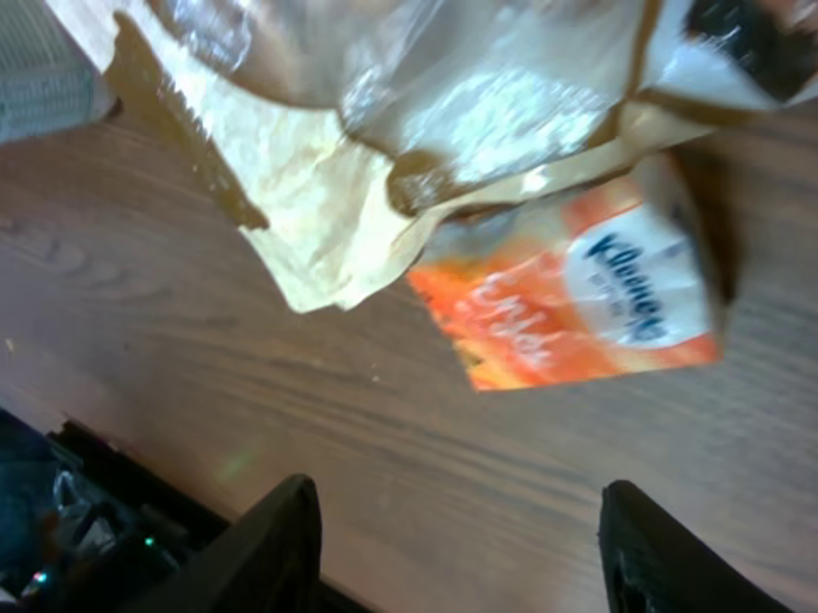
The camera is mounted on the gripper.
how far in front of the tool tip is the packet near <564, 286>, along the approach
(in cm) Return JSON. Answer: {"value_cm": 4.9}
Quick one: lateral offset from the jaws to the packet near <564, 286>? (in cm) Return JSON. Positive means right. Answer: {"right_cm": 2.1}
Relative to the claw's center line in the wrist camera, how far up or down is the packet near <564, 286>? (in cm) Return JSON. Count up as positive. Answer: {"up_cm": 2.1}
